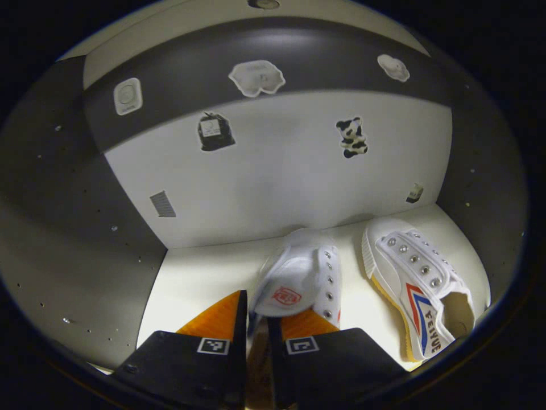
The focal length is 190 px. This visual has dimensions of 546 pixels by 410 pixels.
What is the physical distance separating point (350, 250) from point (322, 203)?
79 mm

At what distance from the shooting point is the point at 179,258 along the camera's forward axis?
24.5cm

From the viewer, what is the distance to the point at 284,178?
19.4 centimetres

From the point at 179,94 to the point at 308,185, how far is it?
17.2cm

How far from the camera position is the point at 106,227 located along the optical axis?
140mm

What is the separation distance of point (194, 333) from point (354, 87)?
0.790 ft

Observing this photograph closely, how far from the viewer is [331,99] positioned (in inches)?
5.37

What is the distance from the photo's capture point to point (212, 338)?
0.06 m

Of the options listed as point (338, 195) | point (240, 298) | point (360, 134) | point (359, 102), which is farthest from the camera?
point (338, 195)

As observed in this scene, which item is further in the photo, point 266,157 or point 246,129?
point 266,157

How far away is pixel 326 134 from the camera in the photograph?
0.530ft

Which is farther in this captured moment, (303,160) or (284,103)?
(303,160)

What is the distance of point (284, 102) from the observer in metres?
0.14

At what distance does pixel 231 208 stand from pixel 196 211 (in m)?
0.05

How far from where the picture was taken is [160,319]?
15.2cm

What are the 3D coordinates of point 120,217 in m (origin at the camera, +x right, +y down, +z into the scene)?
(-0.191, 0.018, 0.170)

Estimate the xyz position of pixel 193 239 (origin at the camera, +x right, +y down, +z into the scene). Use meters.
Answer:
(-0.120, 0.059, 0.251)

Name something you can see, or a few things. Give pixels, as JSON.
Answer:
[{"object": "white shoe", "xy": [303, 279]}, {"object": "cabinet", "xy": [73, 240]}]
